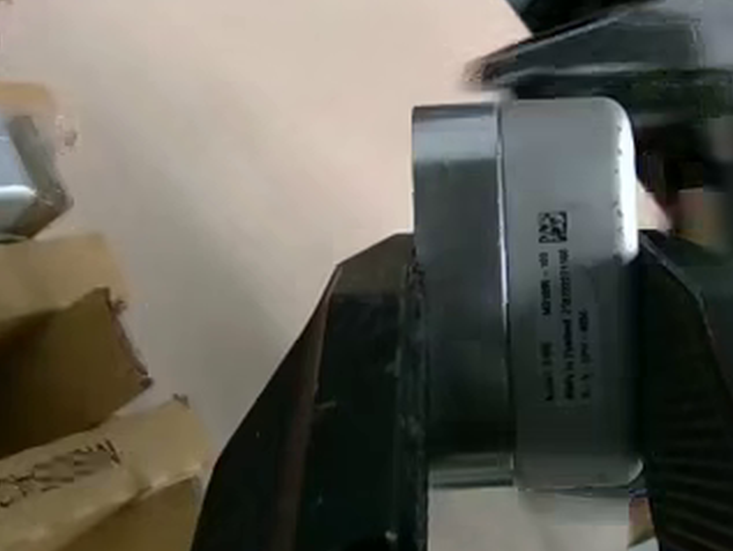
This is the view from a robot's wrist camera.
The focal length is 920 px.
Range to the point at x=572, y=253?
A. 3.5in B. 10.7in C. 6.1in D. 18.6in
A.
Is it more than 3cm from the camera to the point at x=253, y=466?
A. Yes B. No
A.
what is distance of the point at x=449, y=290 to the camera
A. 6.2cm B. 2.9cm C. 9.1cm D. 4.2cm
C.
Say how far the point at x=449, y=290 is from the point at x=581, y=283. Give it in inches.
0.5in
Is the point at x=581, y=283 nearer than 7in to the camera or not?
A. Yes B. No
A.
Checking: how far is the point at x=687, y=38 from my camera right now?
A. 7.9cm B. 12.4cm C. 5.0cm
B.
